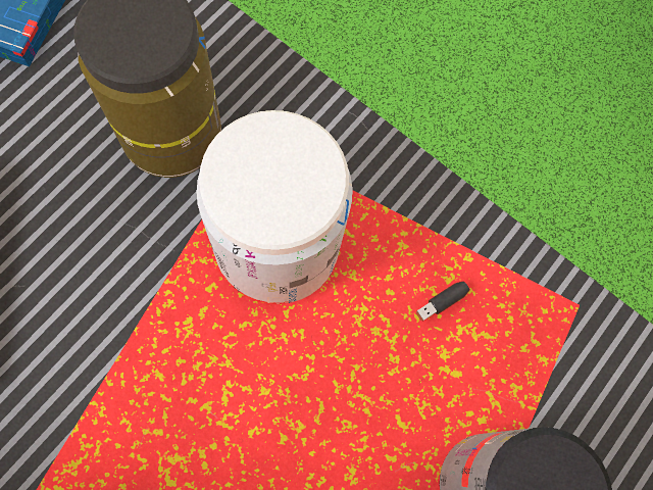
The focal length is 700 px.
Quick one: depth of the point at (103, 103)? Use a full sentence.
Judging by eye, the point at (103, 103) is 427 millimeters from the camera.
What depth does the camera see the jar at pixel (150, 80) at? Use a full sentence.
The camera is separated from the jar at pixel (150, 80) by 393 millimeters.
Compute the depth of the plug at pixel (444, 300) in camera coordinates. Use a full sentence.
The photo places the plug at pixel (444, 300) at a depth of 497 millimeters.
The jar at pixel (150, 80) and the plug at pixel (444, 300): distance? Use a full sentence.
The distance of the jar at pixel (150, 80) from the plug at pixel (444, 300) is about 247 millimeters.
